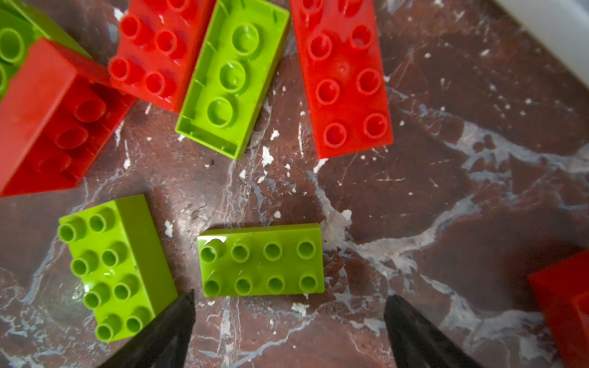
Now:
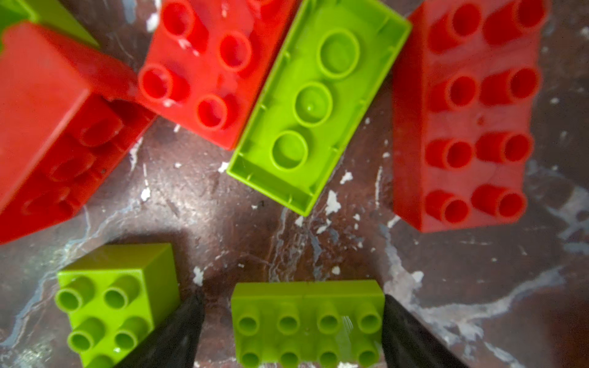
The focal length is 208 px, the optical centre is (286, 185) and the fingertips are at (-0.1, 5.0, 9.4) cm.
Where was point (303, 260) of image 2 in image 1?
[249, 207]
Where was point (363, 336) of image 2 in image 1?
[302, 262]
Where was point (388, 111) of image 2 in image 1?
[299, 80]
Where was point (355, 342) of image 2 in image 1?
[296, 269]
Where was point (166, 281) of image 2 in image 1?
[141, 227]
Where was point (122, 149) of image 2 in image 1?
[109, 129]
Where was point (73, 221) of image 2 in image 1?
[76, 191]
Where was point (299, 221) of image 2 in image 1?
[242, 174]
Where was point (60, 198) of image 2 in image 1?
[64, 165]
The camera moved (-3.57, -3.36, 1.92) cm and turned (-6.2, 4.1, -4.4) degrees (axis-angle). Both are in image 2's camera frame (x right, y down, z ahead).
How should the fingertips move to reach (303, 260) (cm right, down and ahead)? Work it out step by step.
Same point in image 1: (249, 207)
Lens distortion: small
Without the rotation = (249, 207) rotated by (6.2, -4.1, 4.4) degrees = (233, 181)
Disparity in y = 181 - 260 = -79 px
Pixels from centre = 181 - 185 = -4 px
Depth = (focal length * move down - pixels from centre * move ahead) / disparity = (208 * (-3.36) - (-4) * 1.92) / (-79) = (-698.88 - (-7.68)) / (-79) = -691.2 / (-79) = 8.7 cm
Right of the camera: about 0.7 cm
Down from the camera: about 3.0 cm
From the fingertips = (right, down, depth) - fingertips = (0.7, 3.0, 8.7) - (-0.1, 5.0, 9.4) = (0.8, -2.0, -0.7) cm
Between the fingers? no
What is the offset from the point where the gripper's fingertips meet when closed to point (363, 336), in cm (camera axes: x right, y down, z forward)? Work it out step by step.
Same point in image 1: (302, 262)
Lens distortion: small
Without the rotation = (302, 262) rotated by (6.2, -4.1, 4.4) degrees = (282, 238)
Disparity in y = 238 - 336 = -98 px
Pixels from centre = 238 - 185 = 53 px
Depth = (focal length * move down - pixels from centre * move ahead) / disparity = (208 * (-3.36) - 53 * 1.92) / (-98) = (-698.88 - 101.76) / (-98) = -800.64 / (-98) = 8.2 cm
Right of the camera: about 3.1 cm
Down from the camera: about 5.6 cm
From the fingertips = (right, down, depth) - fingertips = (3.1, 5.6, 8.2) - (-0.1, 5.0, 9.4) = (3.2, 0.6, -1.2) cm
Between the fingers? maybe
